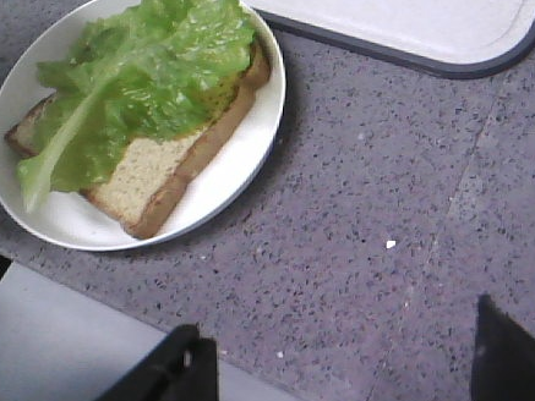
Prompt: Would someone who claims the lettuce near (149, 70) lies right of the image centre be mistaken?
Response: yes

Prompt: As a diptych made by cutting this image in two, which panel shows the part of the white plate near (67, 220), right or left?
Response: left

